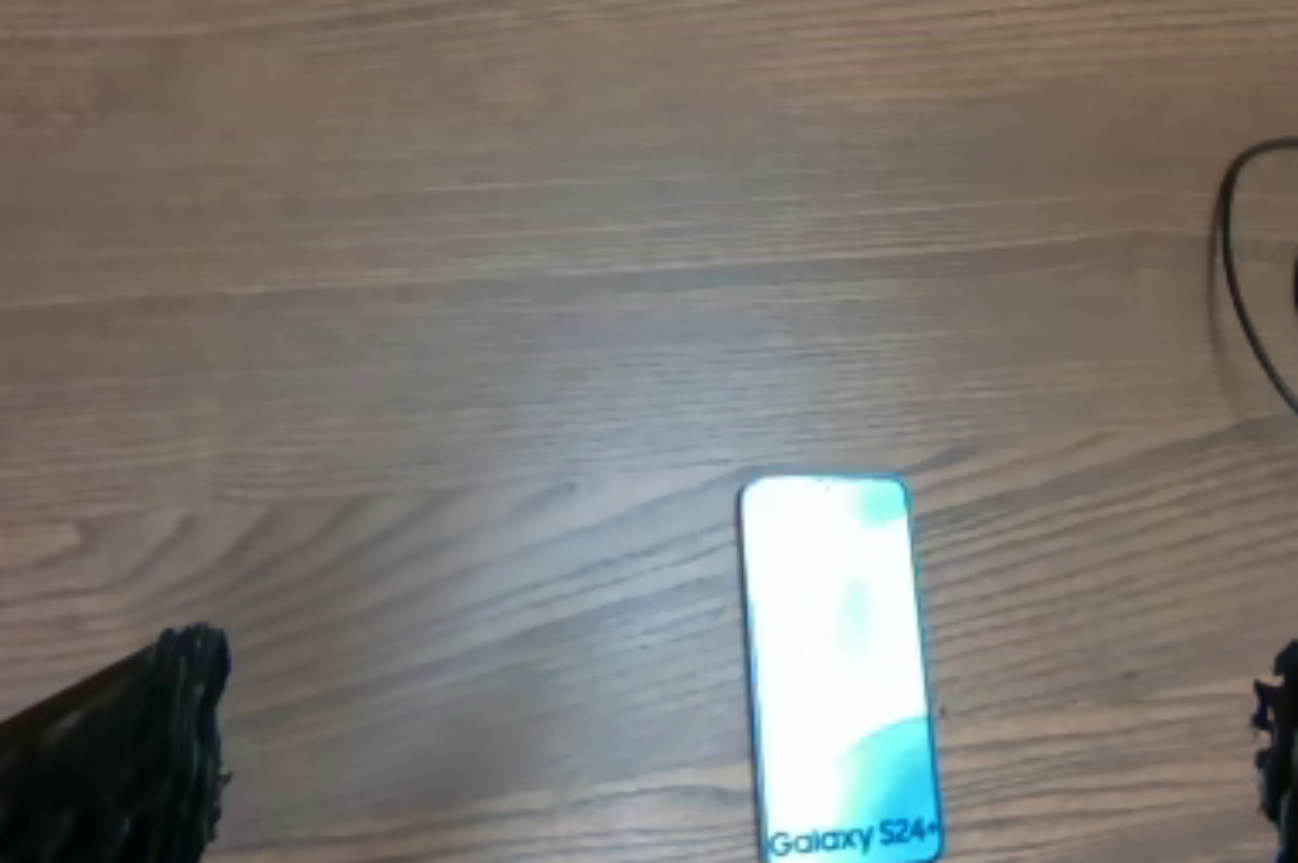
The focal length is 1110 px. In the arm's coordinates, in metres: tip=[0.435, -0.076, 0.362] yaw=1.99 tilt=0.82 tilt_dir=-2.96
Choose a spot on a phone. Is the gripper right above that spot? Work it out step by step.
Phone: pixel (830, 558)
Where the gripper would land: (509, 700)
Gap right in the image ≈ 0.129 m
Gap up in the image ≈ 0.059 m
Image right, in the arm's axes = (cos(yaw), sin(yaw)) = (cos(1.99), sin(1.99)) = (-0.407, 0.913)
Image up, in the arm's axes = (-sin(yaw), cos(yaw)) = (-0.913, -0.407)
Move = gap right * image right + gap up * image up = 0.129 * (-0.407, 0.913) + 0.059 * (-0.913, -0.407) = (-0.106, 0.094) m
Goal = tip + move = (0.435, -0.076) + (-0.106, 0.094) = (0.329, 0.018) m
Length of the move = sqrt((-0.106)^2 + 0.094^2) = 0.142 m
Lined up (within 0.02 m)? 0.142 >= 0.02, so no
